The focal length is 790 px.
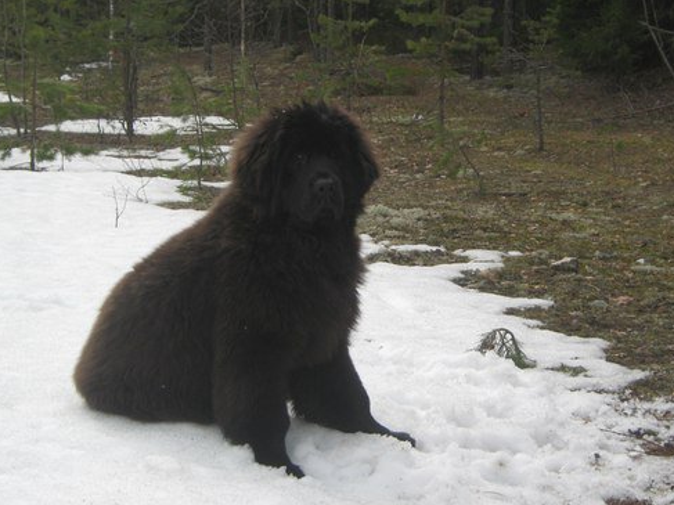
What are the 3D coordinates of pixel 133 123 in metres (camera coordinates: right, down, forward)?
(-5.71, -3.61, 22.19)

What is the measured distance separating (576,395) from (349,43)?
50.6ft

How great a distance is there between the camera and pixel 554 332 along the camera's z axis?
269 inches

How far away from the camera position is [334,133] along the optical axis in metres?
4.50

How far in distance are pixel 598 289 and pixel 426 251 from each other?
7.66 ft

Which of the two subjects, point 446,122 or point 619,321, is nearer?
point 619,321

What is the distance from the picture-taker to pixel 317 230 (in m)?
4.45

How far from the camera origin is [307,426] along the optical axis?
4.79 meters

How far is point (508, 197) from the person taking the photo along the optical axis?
13.6 m

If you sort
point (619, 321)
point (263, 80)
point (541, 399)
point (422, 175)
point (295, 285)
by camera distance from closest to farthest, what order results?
point (295, 285) → point (541, 399) → point (619, 321) → point (422, 175) → point (263, 80)

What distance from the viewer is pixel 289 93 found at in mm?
28740

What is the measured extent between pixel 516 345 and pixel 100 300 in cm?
387

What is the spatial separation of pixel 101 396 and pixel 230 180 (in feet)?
4.78

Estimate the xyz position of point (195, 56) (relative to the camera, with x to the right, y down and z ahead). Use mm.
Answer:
(-7921, -11030, 44277)

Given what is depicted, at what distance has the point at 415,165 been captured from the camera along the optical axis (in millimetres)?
17121

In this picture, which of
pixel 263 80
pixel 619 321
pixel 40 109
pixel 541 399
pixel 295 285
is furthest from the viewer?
pixel 263 80

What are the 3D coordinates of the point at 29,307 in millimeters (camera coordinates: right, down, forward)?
(-2734, 492, 7060)

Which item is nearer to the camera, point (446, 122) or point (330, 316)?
point (330, 316)

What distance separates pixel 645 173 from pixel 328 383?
12.5m

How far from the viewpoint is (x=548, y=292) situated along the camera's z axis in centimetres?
808

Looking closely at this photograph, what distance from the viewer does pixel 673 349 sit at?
249 inches

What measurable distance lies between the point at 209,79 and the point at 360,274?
3156 cm

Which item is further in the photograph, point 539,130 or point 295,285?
point 539,130
